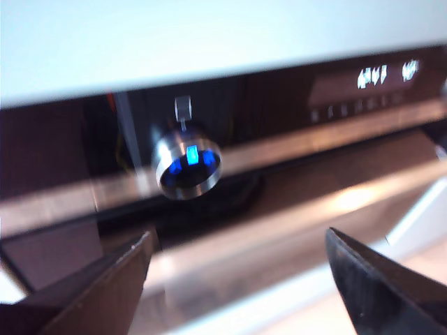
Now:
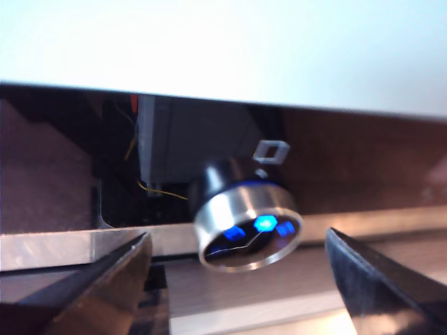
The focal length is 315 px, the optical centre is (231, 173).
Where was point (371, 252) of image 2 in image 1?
on the gripper
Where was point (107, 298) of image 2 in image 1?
on the gripper
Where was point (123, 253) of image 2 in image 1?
on the gripper
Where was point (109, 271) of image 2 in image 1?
on the gripper
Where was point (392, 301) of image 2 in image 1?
on the gripper
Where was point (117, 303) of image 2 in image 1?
on the gripper
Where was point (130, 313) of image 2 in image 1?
on the gripper
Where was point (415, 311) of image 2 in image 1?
on the gripper
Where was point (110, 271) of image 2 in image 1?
on the gripper
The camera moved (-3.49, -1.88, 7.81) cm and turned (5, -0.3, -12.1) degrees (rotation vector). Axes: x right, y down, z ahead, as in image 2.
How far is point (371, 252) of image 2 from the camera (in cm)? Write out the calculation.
In image 1: it moves with the camera, so can't triangulate
Depth ≈ 10.7 cm
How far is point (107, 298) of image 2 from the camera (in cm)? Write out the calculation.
In image 1: it moves with the camera, so can't triangulate
Depth ≈ 9.8 cm
